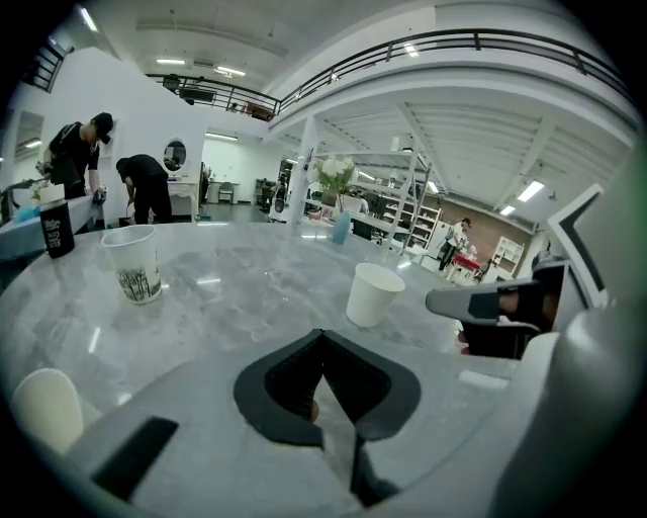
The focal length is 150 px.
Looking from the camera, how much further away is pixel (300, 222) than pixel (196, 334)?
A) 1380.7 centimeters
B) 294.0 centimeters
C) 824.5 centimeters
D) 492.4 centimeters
B
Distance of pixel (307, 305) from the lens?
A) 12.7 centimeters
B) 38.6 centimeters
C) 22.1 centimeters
C
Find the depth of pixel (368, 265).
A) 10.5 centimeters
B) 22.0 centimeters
B
